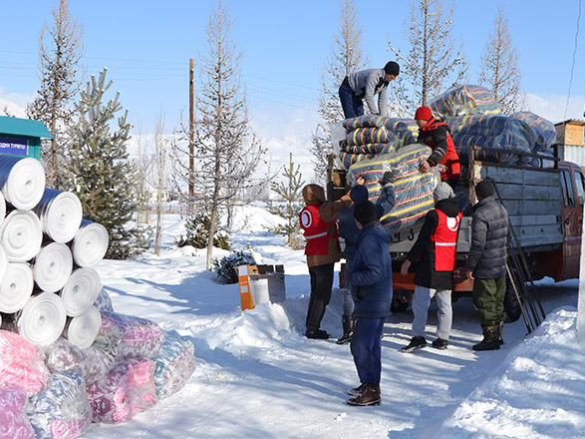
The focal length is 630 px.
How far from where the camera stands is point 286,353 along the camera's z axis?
6851mm

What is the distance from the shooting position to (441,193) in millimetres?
7034

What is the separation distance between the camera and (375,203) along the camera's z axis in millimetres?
7226

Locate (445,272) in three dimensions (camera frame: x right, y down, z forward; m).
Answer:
(1.69, 0.59, 6.91)

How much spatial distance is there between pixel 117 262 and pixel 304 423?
12834mm

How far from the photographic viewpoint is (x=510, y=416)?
390 centimetres

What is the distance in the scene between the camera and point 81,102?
18101 millimetres

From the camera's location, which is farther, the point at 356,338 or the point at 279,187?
the point at 279,187

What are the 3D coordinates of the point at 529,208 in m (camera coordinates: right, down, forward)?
(3.22, -0.16, 8.54)

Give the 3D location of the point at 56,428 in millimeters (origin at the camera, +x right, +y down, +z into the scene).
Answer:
(-1532, 1354, 4060)

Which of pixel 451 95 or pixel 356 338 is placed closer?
pixel 356 338

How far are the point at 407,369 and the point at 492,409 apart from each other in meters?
2.04

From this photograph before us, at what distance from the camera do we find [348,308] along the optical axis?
7.38m

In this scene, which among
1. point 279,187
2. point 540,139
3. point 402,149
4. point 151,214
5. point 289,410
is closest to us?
point 289,410

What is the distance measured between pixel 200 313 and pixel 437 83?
14.9m

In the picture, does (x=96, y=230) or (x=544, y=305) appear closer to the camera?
(x=96, y=230)

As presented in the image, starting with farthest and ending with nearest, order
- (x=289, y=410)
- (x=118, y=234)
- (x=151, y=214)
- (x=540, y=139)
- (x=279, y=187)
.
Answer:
1. (x=151, y=214)
2. (x=279, y=187)
3. (x=118, y=234)
4. (x=540, y=139)
5. (x=289, y=410)

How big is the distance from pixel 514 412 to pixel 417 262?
3713 millimetres

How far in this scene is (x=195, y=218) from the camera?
20534mm

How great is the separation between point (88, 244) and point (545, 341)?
13.0 ft

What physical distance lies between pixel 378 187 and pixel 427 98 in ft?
48.9

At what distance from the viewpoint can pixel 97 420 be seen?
4678 millimetres

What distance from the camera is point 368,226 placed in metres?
5.19
